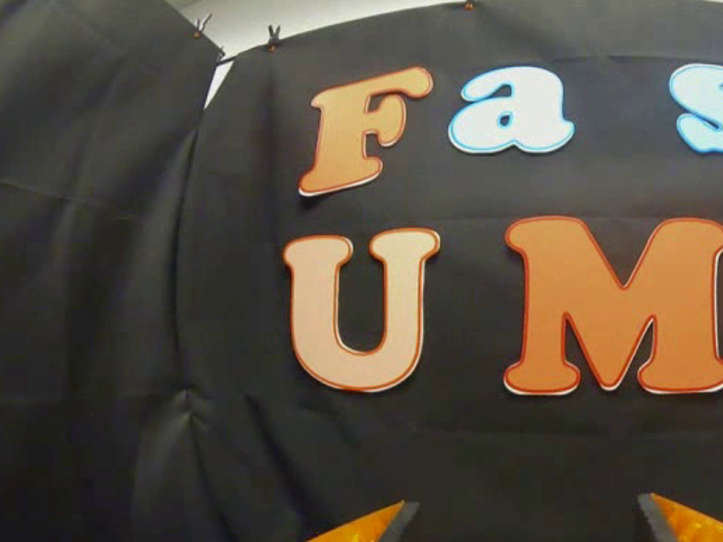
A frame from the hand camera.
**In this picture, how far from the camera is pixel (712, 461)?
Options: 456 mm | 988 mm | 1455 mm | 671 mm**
456 mm

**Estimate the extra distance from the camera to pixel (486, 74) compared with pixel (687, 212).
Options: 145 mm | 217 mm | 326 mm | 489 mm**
217 mm

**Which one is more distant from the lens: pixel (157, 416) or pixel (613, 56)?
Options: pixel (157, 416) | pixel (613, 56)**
pixel (157, 416)

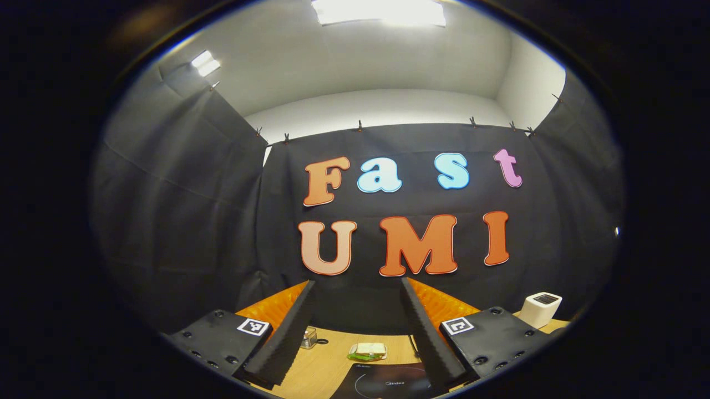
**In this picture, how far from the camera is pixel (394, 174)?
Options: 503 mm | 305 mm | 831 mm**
831 mm

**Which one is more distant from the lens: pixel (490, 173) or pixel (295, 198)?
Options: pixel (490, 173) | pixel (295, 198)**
pixel (295, 198)

